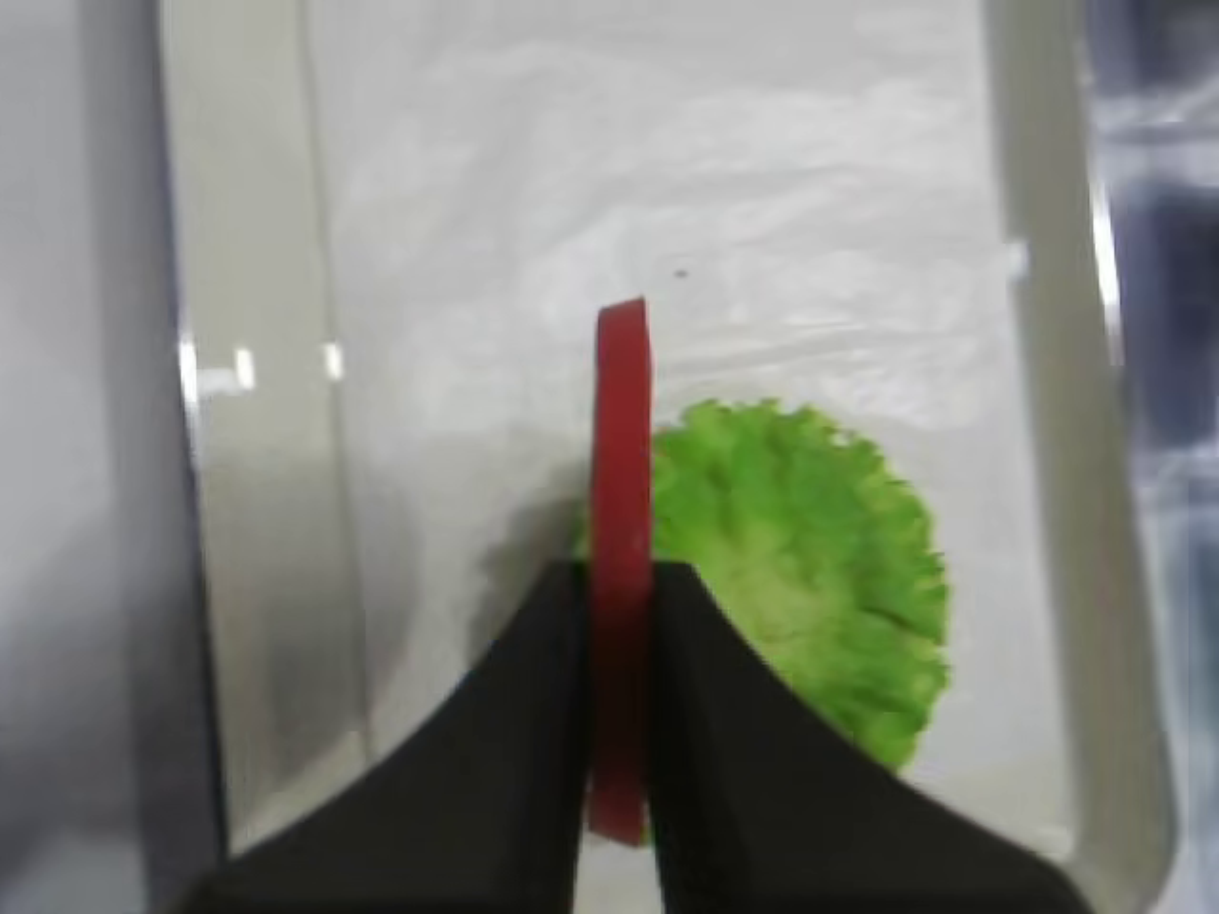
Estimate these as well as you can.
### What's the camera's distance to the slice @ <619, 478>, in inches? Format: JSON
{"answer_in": 4}

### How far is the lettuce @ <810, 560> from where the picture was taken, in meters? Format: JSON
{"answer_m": 0.25}

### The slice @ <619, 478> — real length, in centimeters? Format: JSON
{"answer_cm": 7}

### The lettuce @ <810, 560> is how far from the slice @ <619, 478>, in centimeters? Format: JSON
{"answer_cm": 15}

